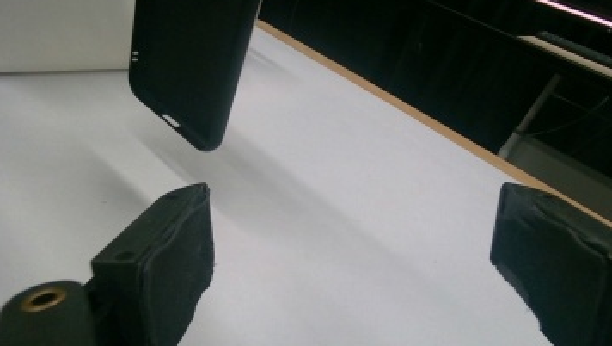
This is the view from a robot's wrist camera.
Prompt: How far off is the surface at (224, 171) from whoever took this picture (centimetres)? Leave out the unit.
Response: 28.7

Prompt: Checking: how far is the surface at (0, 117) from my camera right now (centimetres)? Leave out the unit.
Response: 26.4

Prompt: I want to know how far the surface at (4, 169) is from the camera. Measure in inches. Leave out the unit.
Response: 8.9

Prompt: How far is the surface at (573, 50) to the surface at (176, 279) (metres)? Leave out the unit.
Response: 1.555

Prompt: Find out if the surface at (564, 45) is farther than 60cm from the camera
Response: yes

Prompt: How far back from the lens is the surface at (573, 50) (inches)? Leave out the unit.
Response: 48.7

